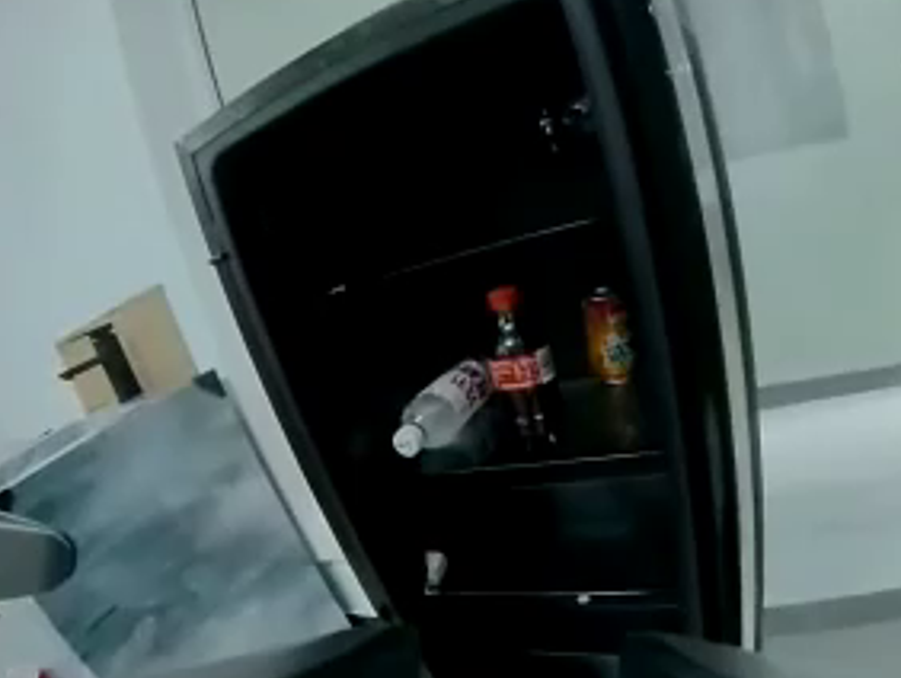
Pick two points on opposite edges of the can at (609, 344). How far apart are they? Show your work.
Physical span: about 10.7 cm
Opposite edges: (603, 288), (613, 381)
Apparent span = sqrt((613 - 603)^2 + (381 - 288)^2) = 94 px
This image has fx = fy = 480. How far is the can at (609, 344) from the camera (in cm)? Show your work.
Distance from the camera = focal length * physical span / apparent span = 480 * 10.7 / 94 = 54.6 cm
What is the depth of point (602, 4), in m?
0.177
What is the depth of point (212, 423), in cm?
82.1
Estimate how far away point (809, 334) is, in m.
0.705
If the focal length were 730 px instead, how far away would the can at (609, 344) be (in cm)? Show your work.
Distance from the camera = focal length * physical span / apparent span = 730 * 10.7 / 94 = 83.1 cm
